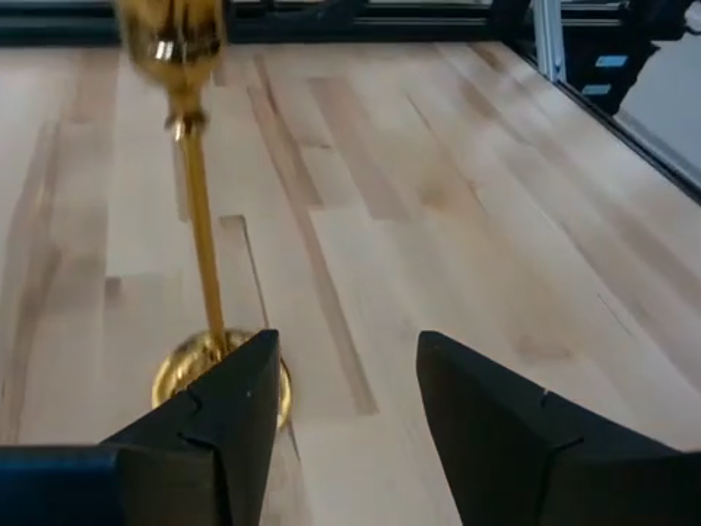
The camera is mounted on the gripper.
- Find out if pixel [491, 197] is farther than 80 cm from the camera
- no
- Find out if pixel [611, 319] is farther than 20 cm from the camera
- yes
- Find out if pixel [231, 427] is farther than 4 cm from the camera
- yes
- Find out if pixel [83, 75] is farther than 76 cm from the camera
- no
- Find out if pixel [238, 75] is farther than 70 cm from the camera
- no
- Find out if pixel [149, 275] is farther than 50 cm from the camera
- no
